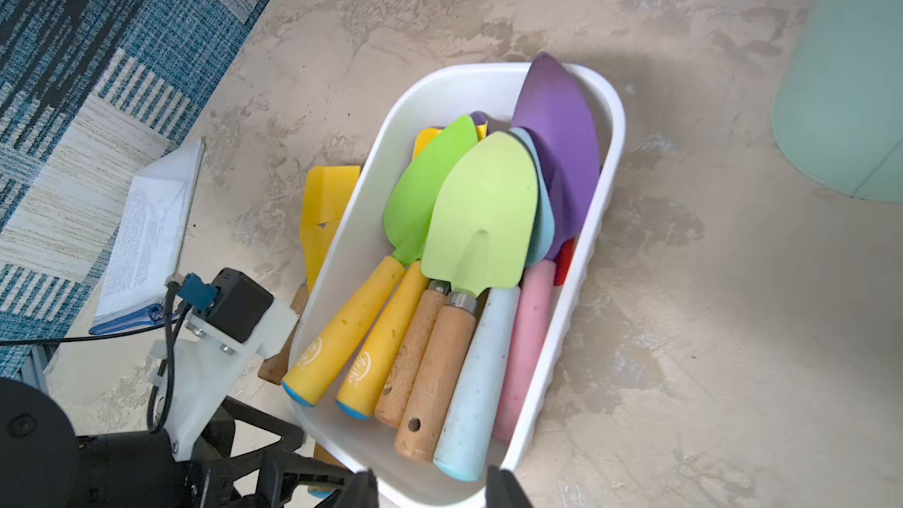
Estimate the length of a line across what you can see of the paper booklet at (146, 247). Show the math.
True size ≈ 24.3 cm
Endpoints: (125, 330), (172, 152)
Size in pixels = √((172 − 125)² + (330 − 152)²) = 184 px
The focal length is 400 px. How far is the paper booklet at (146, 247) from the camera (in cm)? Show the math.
Distance from the camera = focal length × true size / size in pixels = 400 × 24.3 / 184 = 52.8 cm
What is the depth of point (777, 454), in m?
0.192
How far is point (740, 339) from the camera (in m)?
0.211
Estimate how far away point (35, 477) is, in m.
0.123
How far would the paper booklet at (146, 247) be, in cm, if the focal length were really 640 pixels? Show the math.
Distance from the camera = focal length × true size / size in pixels = 640 × 24.3 / 184 = 84.5 cm
